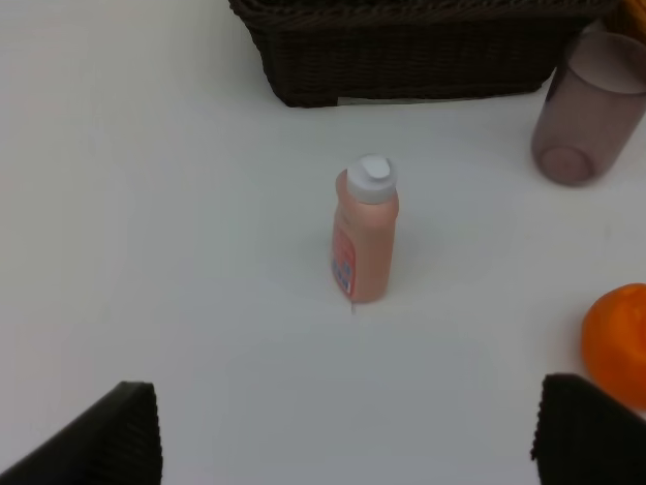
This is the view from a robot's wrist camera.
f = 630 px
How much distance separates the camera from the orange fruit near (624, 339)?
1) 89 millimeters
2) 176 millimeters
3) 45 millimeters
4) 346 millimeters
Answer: 4
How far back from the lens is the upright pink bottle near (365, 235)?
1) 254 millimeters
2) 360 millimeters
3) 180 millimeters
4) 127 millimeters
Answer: 2
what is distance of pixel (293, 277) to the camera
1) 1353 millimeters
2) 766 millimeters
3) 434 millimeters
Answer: 3
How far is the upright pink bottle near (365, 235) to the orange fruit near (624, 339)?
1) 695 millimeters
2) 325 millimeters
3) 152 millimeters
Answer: 3
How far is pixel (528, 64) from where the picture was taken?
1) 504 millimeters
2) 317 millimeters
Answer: 1
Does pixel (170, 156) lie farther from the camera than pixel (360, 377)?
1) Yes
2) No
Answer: 1
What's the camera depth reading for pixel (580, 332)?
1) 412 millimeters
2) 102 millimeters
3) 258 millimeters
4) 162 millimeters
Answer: 1
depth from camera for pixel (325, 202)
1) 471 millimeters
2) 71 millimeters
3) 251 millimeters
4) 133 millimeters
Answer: 1
